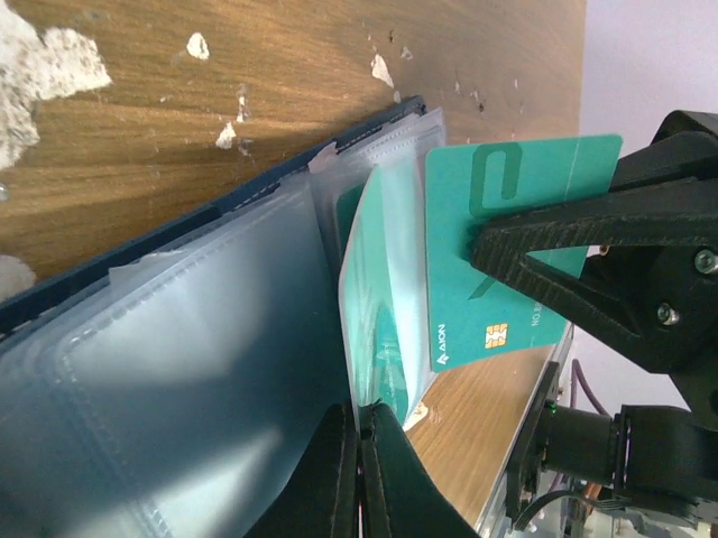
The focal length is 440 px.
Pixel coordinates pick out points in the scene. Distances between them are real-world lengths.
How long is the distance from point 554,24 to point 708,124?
26.5 centimetres

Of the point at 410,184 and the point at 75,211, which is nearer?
the point at 75,211

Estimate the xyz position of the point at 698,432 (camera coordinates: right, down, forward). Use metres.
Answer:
(0.273, 0.127, 0.348)

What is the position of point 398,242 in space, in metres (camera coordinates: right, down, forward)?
(0.012, -0.009, 0.127)

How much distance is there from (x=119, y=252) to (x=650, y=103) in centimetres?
66.0

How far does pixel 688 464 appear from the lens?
13.29 inches

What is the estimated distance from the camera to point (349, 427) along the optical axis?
0.270 ft

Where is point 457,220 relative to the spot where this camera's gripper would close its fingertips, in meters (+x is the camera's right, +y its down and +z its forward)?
(0.029, -0.050, 0.038)

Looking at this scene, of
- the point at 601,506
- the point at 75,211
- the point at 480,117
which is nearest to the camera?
the point at 75,211

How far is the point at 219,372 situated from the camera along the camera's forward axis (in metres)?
0.07

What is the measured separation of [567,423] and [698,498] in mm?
103

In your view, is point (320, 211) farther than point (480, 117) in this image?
No

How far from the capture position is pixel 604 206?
12.4cm

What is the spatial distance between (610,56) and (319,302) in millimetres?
628

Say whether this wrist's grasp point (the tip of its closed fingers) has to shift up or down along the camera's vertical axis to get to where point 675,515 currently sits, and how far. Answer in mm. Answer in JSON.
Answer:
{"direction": "down", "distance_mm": 150}

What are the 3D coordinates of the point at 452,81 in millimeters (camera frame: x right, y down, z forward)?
(39, -79, 180)

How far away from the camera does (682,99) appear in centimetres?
52.9

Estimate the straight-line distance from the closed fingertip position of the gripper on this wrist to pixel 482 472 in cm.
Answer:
22.9

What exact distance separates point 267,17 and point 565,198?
0.10 meters

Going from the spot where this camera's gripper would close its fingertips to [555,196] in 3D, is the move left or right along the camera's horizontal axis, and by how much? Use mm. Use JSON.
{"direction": "right", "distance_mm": 58}

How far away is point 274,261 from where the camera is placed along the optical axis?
0.09 m

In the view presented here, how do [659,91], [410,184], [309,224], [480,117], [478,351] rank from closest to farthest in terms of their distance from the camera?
[309,224] → [410,184] → [478,351] → [480,117] → [659,91]

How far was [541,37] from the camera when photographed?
31.6 centimetres

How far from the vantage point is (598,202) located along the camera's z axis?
126 mm

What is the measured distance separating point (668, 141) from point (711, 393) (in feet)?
0.26

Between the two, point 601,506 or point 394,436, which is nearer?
point 394,436

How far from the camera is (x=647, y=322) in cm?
14.0
